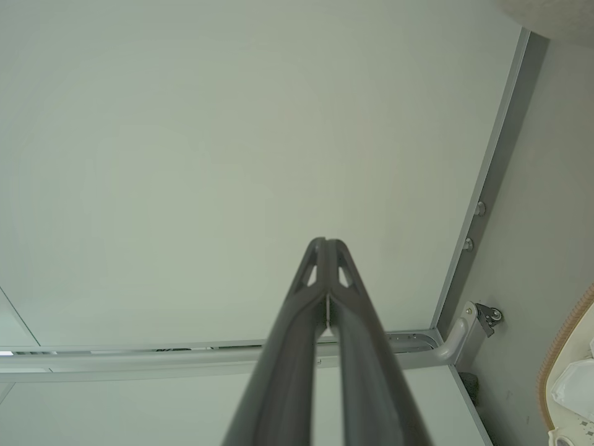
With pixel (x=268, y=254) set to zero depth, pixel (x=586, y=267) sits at -28.4cm.
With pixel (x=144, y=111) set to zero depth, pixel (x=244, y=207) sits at 10.7cm.
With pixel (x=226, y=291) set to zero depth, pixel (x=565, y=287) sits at -29.2cm.
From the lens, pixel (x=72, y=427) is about 67.1cm away.
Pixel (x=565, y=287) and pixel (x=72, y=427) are 105.4cm apart.
